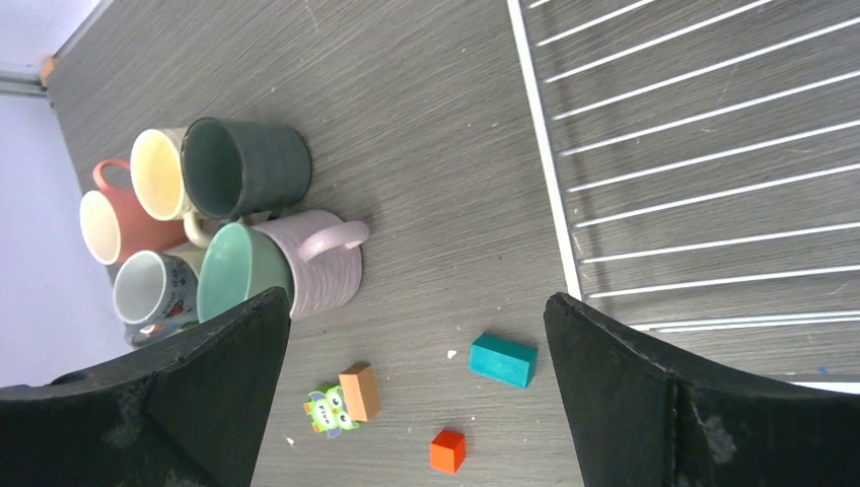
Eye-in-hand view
<question>Turning the picture 90 degrees anticlockwise into portrait, which half would hold the dish rack located at 697,139, the top or bottom?</question>
<answer>top</answer>
<question>If this photo were flipped upside down, would the dark green mug located at 245,157 appear above the mauve-pink mug located at 317,240?</question>
<answer>no</answer>
<question>Suppose a fan blew on the dish rack located at 697,139 from the side that faces the centre of the picture. Which way would it get pushed, right or left?</question>
<answer>right</answer>
